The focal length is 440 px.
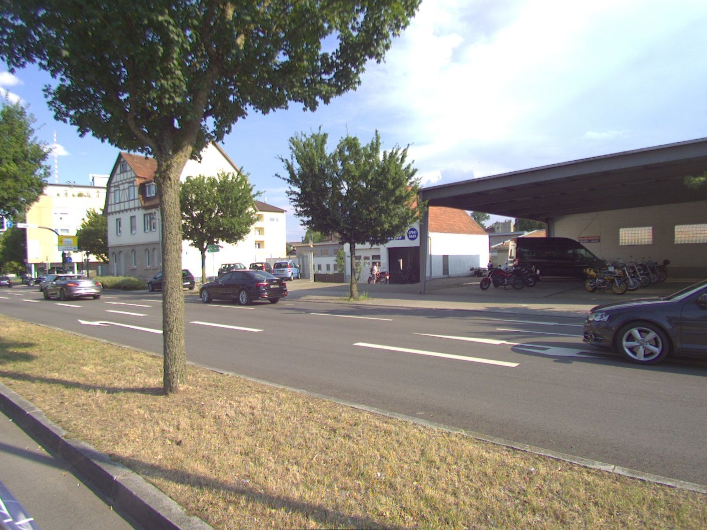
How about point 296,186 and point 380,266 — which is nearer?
point 296,186

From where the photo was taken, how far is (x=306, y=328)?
36.2 feet

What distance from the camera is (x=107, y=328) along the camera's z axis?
11289 millimetres

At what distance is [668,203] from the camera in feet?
92.2

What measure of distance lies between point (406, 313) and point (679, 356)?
8.25 meters

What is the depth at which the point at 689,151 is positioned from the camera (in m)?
14.7

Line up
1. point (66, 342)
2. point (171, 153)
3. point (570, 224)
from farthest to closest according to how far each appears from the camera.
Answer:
point (570, 224) > point (66, 342) > point (171, 153)

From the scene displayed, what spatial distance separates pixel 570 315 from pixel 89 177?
86218mm

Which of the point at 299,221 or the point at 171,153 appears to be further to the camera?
the point at 299,221

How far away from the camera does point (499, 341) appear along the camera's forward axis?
8.64m

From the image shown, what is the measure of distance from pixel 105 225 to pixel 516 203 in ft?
146

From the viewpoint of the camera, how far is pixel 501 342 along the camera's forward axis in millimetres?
8516

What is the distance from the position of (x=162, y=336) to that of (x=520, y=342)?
24.7ft

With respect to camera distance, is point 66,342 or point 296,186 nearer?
point 66,342

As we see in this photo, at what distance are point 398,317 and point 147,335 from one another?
22.5 feet

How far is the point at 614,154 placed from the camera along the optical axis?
15791mm

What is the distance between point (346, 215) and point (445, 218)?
65.9ft

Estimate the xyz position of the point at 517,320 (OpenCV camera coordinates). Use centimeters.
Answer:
(444, 146, 1216)

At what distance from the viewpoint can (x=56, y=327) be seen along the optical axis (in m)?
11.4

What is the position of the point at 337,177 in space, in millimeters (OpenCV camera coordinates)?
(-666, -3505, 18163)

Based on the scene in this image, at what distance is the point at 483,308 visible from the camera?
50.2 ft

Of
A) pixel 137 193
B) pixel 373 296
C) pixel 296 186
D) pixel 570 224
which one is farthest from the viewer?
pixel 137 193

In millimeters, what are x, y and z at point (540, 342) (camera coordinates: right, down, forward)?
(3489, 1418, 8395)
